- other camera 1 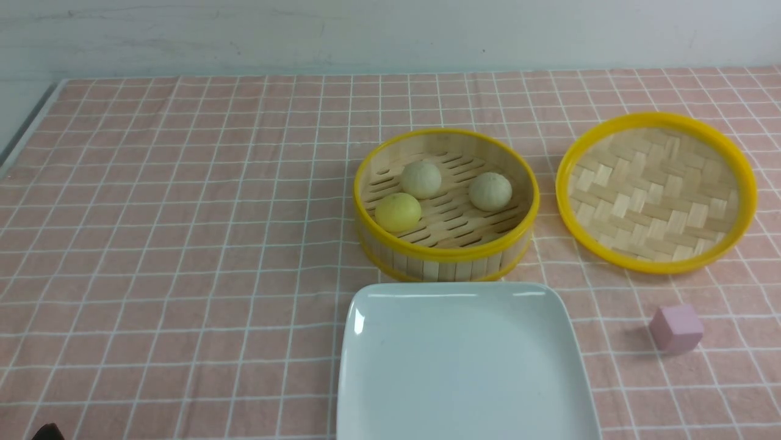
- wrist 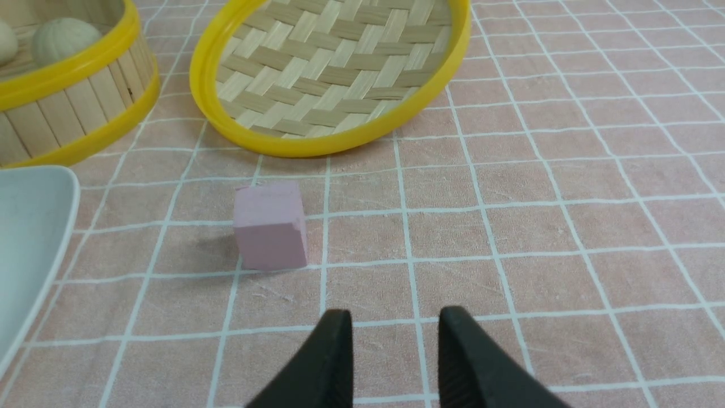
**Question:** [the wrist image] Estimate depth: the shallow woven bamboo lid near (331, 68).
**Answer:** Looks like 41.3 centimeters.

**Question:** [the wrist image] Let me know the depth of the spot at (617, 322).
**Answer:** Its depth is about 25.1 centimeters.

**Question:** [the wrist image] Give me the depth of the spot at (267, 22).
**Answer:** That's 44.9 centimeters.

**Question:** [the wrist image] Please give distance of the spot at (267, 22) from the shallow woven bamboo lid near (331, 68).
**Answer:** Around 8.5 centimeters, point to point.

